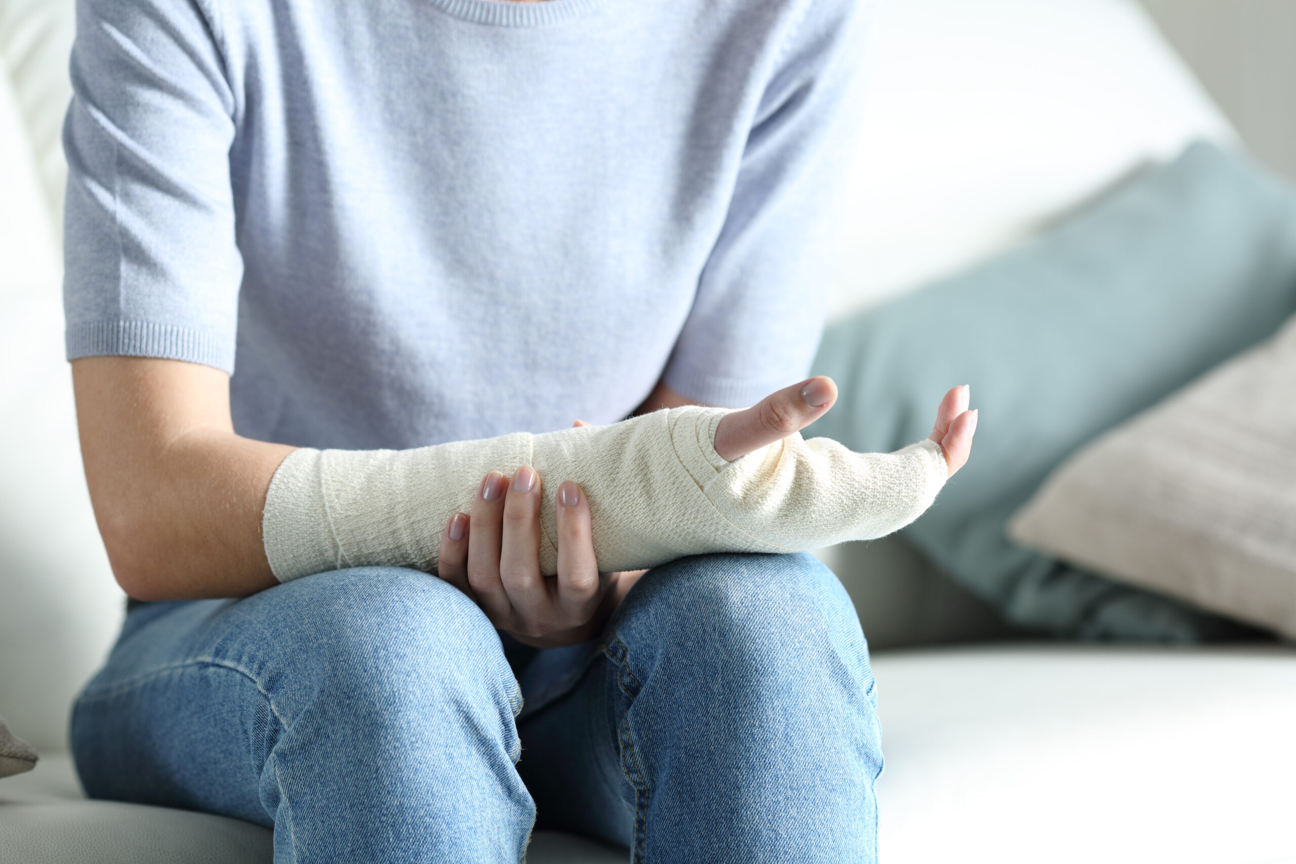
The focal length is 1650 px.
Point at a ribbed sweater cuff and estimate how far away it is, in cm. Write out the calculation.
Position in the image: (149, 342)
Edges: (66, 334), (234, 350)
Size in the image = sqrt((234 - 66)^2 + (350 - 334)^2) = 169 px
True size ≈ 8.5 cm
Distance = focal length * true size / size in the image = 1650 * 8.5 / 169 = 83.0 cm
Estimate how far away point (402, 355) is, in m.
0.95
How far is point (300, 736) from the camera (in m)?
0.72
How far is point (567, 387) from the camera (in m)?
1.00
